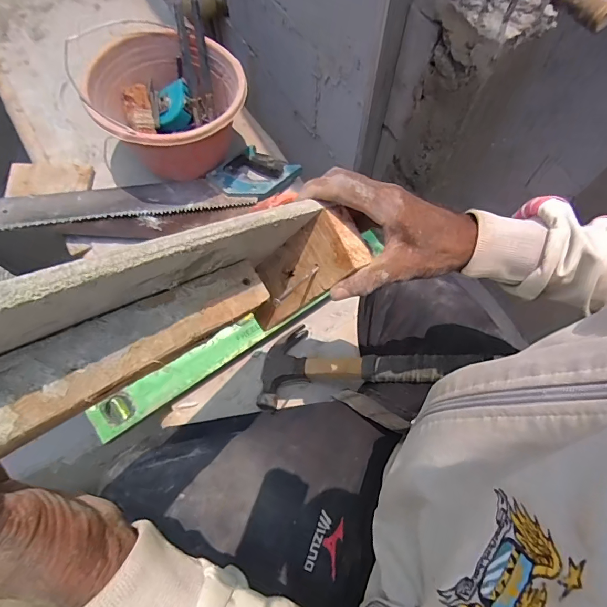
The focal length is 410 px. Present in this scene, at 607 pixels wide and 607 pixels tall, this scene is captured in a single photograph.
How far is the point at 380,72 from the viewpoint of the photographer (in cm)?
62.7

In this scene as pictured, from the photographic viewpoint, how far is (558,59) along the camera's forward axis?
1.455 m

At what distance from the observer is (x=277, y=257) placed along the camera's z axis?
376 millimetres

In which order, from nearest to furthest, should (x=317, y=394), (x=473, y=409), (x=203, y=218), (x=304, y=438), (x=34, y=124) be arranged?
(x=473, y=409)
(x=304, y=438)
(x=317, y=394)
(x=203, y=218)
(x=34, y=124)

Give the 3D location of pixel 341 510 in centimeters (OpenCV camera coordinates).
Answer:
(4.2, 23.4, 46.5)

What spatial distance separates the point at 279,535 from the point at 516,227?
393mm

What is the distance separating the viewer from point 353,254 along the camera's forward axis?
34.1 cm

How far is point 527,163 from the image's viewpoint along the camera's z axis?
6.051 ft

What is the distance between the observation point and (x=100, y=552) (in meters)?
0.224

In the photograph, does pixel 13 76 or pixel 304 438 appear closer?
pixel 304 438

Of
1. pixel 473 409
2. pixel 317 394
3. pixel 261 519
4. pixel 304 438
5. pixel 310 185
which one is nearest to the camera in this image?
pixel 473 409

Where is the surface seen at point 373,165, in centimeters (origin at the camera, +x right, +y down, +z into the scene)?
(13.3, -26.2, 78.2)

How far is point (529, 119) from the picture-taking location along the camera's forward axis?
1683mm

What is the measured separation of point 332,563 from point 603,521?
361mm

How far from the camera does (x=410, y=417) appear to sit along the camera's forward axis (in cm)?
51.8

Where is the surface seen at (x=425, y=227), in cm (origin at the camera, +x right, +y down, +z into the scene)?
(9.7, -6.1, 32.9)

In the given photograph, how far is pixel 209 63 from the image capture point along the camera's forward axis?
27.75 inches

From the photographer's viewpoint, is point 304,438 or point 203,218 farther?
point 203,218

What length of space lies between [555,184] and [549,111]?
0.322 m

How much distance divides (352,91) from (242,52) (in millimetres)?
540

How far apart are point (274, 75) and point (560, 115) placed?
4.124 feet

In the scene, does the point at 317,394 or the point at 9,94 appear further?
the point at 9,94

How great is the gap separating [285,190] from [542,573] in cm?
68.5
